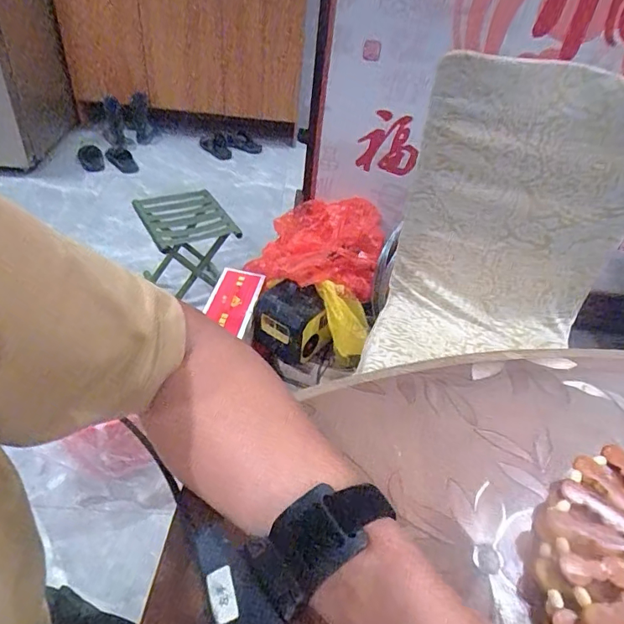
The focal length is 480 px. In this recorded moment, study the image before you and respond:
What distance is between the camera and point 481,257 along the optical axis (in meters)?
0.97

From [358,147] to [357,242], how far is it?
10.55 inches

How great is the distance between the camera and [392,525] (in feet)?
0.76

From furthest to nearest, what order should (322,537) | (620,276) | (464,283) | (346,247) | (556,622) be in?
(620,276) > (346,247) > (464,283) > (556,622) > (322,537)

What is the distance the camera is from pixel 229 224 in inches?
60.16

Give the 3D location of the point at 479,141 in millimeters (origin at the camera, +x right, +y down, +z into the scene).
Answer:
(298, -304, 851)

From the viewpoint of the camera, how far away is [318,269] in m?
1.25

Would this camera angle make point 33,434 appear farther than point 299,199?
No

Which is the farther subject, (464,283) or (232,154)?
(232,154)

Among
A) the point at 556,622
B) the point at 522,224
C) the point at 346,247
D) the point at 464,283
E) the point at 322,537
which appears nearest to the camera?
the point at 322,537

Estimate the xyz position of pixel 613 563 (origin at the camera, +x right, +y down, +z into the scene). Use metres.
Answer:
(0.171, 0.142, 0.270)

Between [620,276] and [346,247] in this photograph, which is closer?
[346,247]

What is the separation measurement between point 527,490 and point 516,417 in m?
0.06

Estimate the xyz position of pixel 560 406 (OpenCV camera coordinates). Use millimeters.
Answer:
(198, 75, 381)

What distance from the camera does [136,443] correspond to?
94.6 centimetres

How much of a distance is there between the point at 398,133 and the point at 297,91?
5.376 feet

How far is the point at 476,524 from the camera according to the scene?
0.989 feet

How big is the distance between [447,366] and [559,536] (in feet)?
0.50

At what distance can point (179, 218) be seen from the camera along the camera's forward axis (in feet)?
5.16

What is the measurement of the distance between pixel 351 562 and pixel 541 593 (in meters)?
0.13

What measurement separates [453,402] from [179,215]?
136.4 cm

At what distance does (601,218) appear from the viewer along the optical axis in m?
0.87

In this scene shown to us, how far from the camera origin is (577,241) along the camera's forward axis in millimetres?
903
